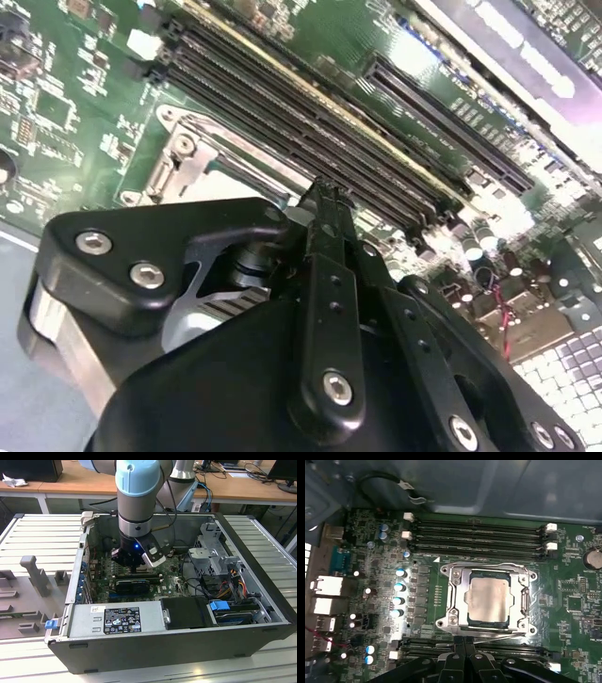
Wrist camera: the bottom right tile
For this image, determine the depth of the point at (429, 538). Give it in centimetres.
19.8 centimetres.
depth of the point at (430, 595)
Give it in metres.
0.191 metres.
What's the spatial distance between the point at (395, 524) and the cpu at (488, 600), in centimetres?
12.9 centimetres.
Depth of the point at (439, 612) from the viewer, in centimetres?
18.8 centimetres.
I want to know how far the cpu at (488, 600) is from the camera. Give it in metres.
0.183 metres.
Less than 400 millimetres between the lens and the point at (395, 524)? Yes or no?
Yes.
